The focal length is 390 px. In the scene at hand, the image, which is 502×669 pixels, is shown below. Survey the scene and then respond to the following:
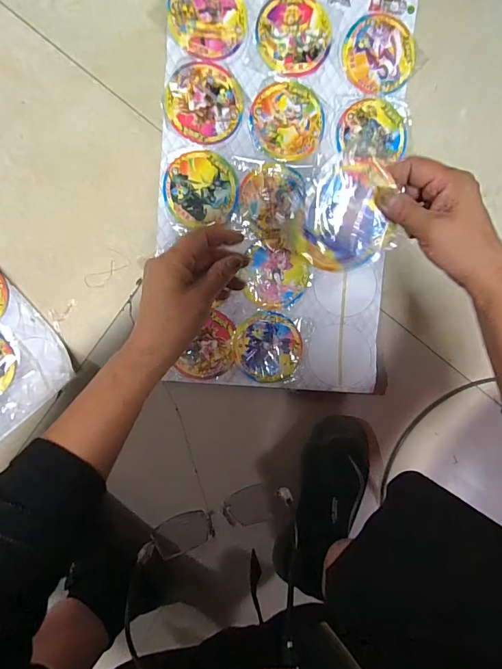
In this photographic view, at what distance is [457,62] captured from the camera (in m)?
0.53

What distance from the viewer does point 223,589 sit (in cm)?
58.7

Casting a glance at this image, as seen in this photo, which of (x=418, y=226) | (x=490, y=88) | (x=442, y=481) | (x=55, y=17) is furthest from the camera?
(x=442, y=481)

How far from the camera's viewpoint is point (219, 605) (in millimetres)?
581

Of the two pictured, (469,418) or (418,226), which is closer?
(418,226)

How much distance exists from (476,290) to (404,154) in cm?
30.5

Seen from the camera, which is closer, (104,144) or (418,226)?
(418,226)

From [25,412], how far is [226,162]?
419 mm

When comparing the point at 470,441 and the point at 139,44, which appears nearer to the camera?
the point at 139,44

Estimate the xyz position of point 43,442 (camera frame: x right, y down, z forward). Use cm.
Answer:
(-15.1, 7.8, 28.3)

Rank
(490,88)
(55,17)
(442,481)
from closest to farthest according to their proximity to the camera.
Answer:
(55,17) < (490,88) < (442,481)

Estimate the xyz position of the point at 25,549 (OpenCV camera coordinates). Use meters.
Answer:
(-0.155, 0.148, 0.268)

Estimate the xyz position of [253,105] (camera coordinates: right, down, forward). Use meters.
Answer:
(0.003, -0.298, 0.506)

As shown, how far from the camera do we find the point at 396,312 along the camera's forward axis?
0.57 m

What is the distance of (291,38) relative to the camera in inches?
19.72

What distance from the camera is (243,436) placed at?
57.2cm

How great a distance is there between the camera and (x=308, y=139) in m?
0.52

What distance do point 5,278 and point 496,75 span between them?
0.72 metres

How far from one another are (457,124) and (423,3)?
0.521ft

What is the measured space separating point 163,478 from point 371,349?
35.4cm

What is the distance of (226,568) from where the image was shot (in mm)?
595

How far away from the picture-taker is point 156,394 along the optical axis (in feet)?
1.80

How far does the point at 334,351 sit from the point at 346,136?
0.29m
